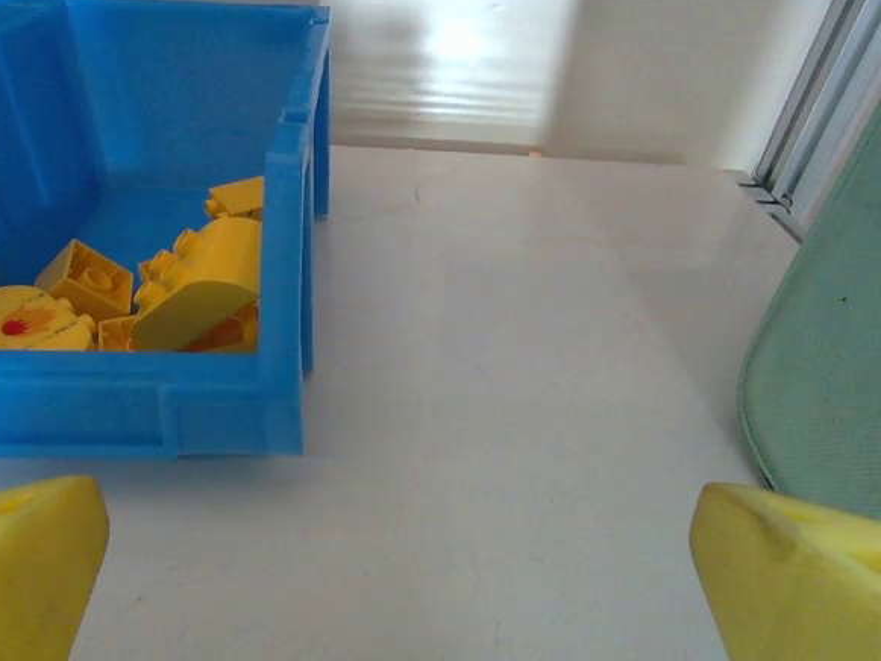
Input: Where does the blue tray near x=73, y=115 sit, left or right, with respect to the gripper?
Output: left
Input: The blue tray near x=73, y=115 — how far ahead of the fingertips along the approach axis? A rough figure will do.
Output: 26 centimetres
